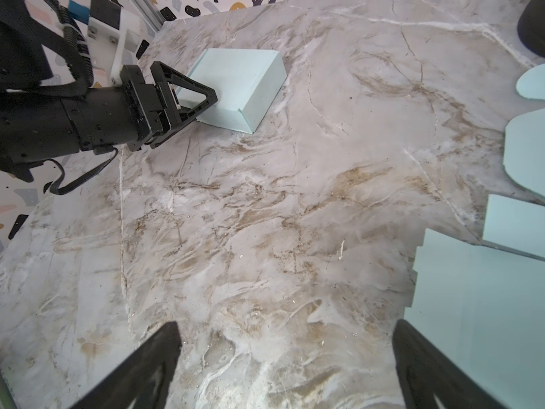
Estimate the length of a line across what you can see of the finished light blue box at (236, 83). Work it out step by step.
Physical size ~ 12.0 cm
Edges: (235, 130), (237, 49)
Size in pixels = sqrt((237 - 235)**2 + (130 - 49)**2) = 81 px
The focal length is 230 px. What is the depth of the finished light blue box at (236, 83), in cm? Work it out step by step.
Distance from the camera = focal length * physical size / size in pixels = 230 * 12.0 / 81 = 34.1 cm
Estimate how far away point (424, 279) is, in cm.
18.7
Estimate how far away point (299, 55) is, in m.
0.36
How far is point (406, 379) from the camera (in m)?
0.08
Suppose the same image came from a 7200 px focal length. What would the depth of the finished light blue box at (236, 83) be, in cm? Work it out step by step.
Distance from the camera = focal length * physical size / size in pixels = 7200 * 12.0 / 81 = 1066.7 cm
